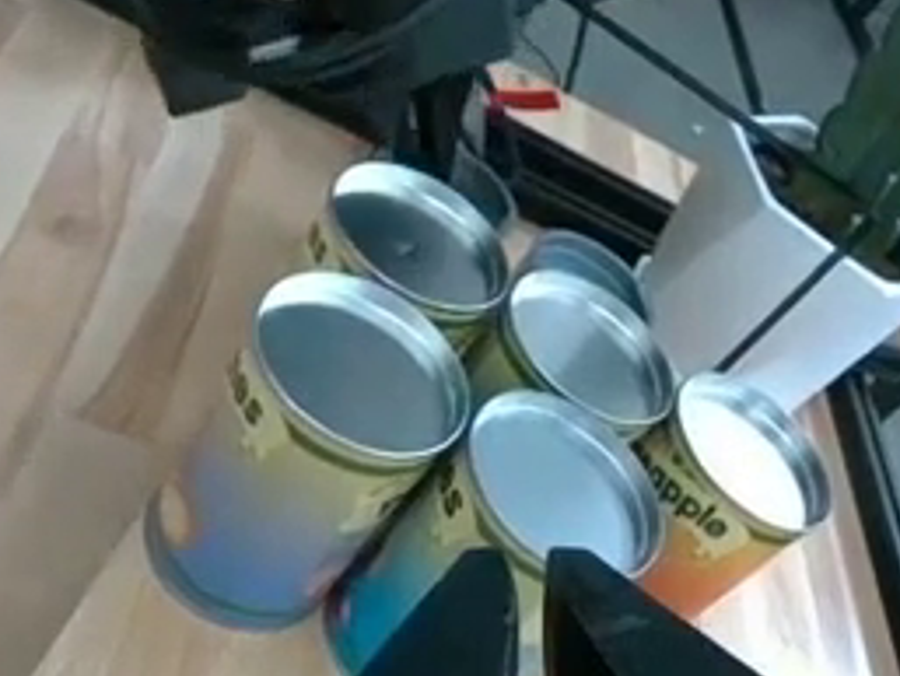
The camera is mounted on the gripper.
Which half of the photo, left or right, would you crop off to keep the part of the plant pot seen at (740, 253)?
Left.
After exchanging the two side halves of this picture, would the left half contain the part of the plant pot seen at (740, 253)?
Yes.
